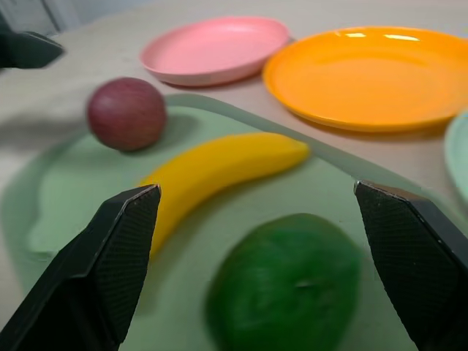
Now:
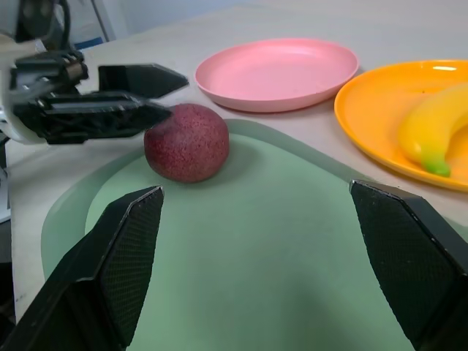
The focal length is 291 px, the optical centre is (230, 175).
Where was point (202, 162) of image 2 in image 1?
[141, 129]
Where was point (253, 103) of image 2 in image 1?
[192, 77]
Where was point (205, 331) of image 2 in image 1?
hidden
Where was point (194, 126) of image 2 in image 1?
[130, 97]
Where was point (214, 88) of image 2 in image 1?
[158, 66]
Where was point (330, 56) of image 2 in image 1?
[267, 30]
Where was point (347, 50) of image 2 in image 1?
[280, 23]
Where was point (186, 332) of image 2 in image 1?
hidden
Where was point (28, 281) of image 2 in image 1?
out of view
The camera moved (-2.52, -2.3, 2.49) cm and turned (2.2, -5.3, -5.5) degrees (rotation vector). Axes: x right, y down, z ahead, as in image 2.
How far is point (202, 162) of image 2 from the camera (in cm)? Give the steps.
Same point in image 1: (141, 129)
Lens distortion: small
With the camera's turn undone = (141, 129) rotated by (-2.2, 5.3, 5.5) degrees = (174, 134)
Parallax in x = 174 − 202 = -28 px
Pixels from centre = 174 − 230 = -56 px
Depth = (focal length × move right − pixels from centre × move ahead) / parallax = (291 × (-2.52) − (-56) × 2.49) / (-28) = (-733.32 − (-139.44)) / (-28) = -593.88 / (-28) = 21.2 cm
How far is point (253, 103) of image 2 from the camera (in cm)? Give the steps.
Same point in image 1: (192, 77)
Lens distortion: small
With the camera's turn undone = (192, 77) rotated by (-2.2, 5.3, 5.5) degrees = (228, 88)
Parallax in x = 228 − 253 = -25 px
Pixels from centre = 228 − 230 = -2 px
Depth = (focal length × move right − pixels from centre × move ahead) / parallax = (291 × (-2.52) − (-2) × 2.49) / (-25) = (-733.32 − (-4.98)) / (-25) = -728.34 / (-25) = 29.1 cm
